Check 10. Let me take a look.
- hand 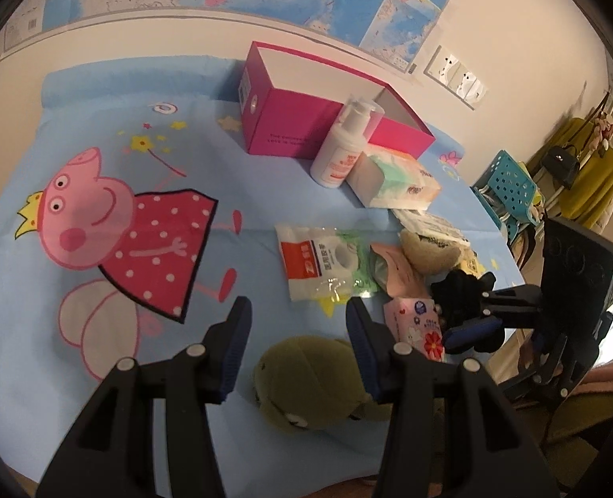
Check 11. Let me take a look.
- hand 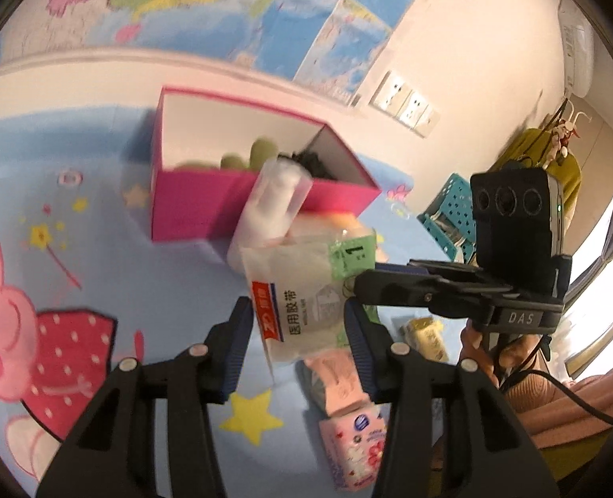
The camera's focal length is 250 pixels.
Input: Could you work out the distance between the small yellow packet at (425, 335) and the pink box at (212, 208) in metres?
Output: 0.288 m.
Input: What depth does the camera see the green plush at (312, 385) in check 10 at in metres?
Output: 0.110 m.
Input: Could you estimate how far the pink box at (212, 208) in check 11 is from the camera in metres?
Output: 0.211 m.
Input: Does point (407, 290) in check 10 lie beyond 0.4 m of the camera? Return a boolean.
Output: False
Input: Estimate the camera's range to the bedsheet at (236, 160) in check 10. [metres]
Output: 0.259 m.
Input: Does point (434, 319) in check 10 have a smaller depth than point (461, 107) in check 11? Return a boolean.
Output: True
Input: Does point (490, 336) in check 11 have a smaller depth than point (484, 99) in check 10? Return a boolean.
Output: True
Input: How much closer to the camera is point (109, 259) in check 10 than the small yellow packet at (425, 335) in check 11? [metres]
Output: 0.130 m.
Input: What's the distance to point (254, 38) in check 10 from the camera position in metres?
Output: 0.291 m.
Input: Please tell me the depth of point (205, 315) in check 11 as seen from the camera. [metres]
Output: 0.192 m.
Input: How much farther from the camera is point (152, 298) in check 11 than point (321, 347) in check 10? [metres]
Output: 0.054 m.
